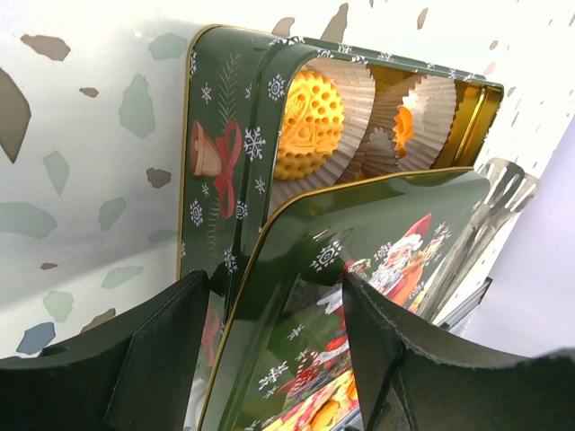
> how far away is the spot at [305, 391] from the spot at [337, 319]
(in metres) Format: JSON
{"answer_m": 0.069}
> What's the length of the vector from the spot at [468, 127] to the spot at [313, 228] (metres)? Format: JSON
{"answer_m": 0.158}
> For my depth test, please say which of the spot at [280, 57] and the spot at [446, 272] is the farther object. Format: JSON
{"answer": "spot at [446, 272]"}
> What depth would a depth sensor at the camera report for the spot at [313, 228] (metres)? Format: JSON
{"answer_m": 0.115}
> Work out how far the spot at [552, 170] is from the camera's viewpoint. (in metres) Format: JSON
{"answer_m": 0.651}
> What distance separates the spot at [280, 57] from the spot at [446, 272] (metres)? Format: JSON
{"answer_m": 0.478}
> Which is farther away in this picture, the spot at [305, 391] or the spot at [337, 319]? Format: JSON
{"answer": "spot at [305, 391]"}
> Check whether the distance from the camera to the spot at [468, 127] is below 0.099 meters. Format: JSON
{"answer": false}
